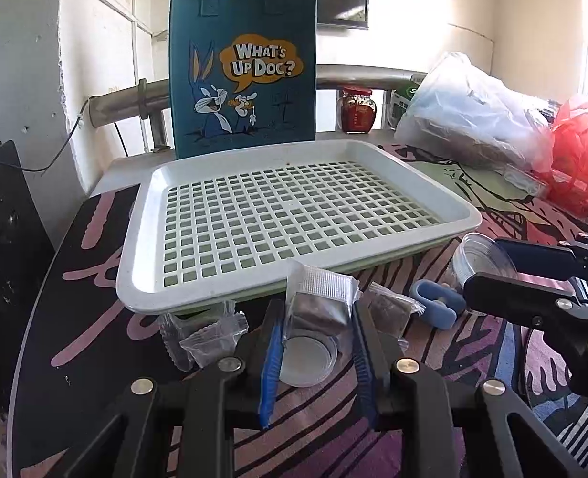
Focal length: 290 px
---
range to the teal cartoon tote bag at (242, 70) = 43.7 cm
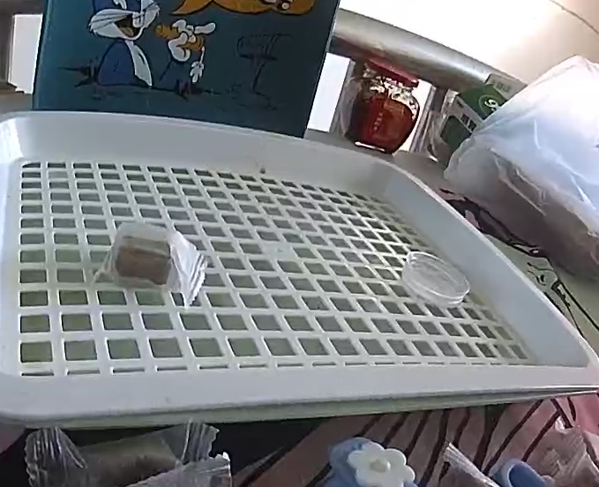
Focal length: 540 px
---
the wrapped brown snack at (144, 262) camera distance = 21.2 cm
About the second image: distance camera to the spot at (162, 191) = 31.5 cm
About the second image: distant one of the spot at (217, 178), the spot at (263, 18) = The spot at (263, 18)
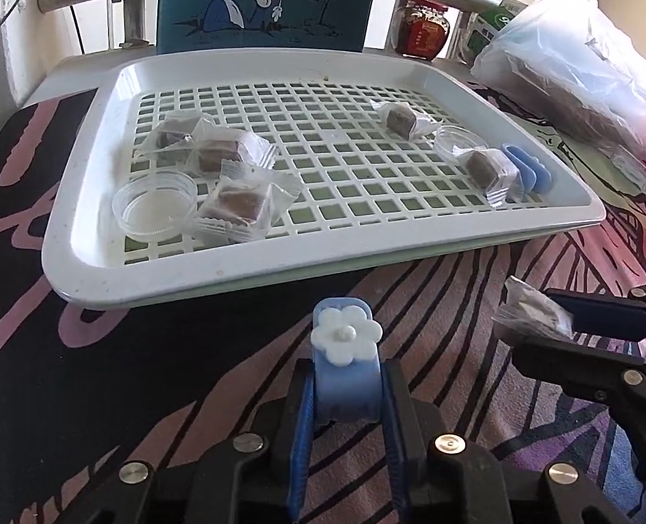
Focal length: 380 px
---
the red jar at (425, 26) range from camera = 47.4 cm
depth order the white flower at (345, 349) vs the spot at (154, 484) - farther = The white flower at (345, 349)
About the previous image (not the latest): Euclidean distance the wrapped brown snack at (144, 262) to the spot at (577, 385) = 21.0 cm
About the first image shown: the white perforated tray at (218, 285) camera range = 17.3 cm
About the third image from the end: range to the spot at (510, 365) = 14.8 cm
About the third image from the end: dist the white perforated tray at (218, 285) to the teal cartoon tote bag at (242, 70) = 41.2 cm
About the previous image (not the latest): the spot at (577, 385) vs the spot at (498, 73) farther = The spot at (498, 73)
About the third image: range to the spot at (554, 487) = 5.7 cm
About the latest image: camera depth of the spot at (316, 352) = 11.5 cm
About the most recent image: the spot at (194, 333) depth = 14.3 cm
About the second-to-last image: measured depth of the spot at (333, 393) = 16.2 cm
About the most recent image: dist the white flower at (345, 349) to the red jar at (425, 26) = 54.4 cm
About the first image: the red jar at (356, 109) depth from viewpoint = 56.8 cm
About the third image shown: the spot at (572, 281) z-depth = 20.1 cm
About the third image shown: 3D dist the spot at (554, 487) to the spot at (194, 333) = 13.2 cm
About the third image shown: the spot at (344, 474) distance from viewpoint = 11.4 cm
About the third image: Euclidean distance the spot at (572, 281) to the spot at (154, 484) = 23.8 cm
